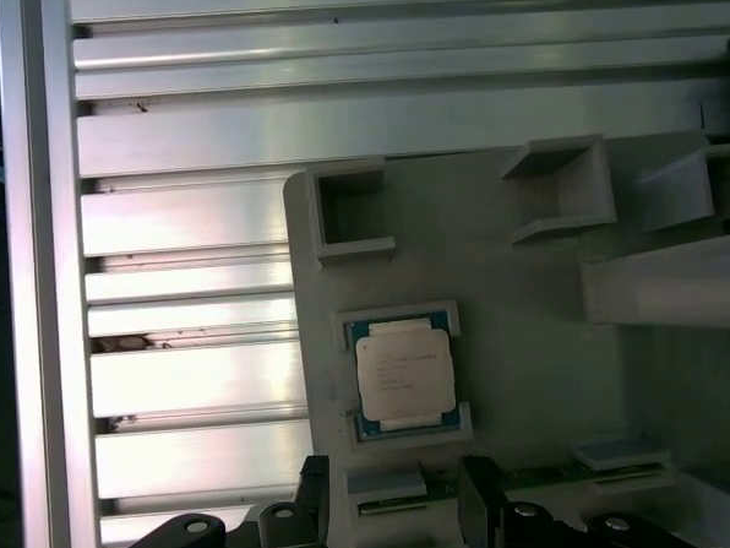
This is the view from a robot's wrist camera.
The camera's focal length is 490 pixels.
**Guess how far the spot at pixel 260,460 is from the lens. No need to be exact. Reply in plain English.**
About 23 cm.

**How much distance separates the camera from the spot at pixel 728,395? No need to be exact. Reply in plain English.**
Estimated at 24 cm.

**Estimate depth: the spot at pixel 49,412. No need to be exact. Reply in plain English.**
Roughly 23 cm from the viewpoint.

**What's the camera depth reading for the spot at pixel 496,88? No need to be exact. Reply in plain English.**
About 25 cm.

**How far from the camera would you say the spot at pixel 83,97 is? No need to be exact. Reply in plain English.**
About 25 cm from the camera.

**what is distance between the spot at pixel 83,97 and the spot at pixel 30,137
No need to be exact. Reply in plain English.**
About 3 cm, straight-line.

